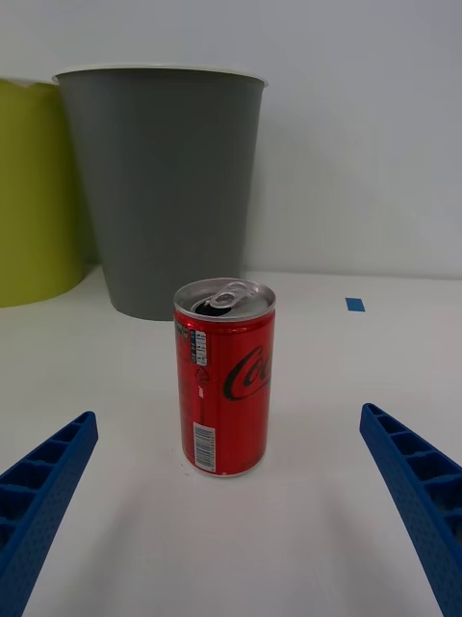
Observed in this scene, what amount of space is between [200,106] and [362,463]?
29.4 cm

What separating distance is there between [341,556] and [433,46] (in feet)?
1.676

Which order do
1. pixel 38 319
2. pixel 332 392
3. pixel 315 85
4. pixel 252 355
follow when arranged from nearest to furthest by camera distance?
pixel 252 355 < pixel 332 392 < pixel 38 319 < pixel 315 85

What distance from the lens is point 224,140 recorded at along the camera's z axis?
0.337 meters

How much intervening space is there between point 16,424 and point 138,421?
83mm

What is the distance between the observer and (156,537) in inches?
7.26

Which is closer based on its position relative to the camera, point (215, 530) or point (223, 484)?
point (215, 530)

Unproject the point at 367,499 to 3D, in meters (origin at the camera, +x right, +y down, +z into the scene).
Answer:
(0.077, 0.103, 0.205)

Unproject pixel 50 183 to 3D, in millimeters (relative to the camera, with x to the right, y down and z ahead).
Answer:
(-197, -143, 420)

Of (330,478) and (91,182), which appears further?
(91,182)

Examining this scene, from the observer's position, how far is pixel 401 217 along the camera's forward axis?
506mm

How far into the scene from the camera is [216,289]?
208 mm

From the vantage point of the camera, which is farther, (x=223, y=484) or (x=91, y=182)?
(x=91, y=182)

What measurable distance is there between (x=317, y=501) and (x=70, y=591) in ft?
0.412

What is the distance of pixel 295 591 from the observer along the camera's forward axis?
16.3 cm

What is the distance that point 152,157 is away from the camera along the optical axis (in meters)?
0.324

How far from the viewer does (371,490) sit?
21.1 cm

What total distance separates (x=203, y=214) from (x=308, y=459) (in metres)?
0.236

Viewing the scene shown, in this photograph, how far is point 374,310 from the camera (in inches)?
17.09

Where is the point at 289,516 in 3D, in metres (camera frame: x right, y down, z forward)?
(0.032, 0.107, 0.196)

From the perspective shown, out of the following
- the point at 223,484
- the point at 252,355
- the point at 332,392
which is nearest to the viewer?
the point at 252,355

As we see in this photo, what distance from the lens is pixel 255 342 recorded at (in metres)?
0.182

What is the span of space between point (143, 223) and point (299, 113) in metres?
0.258
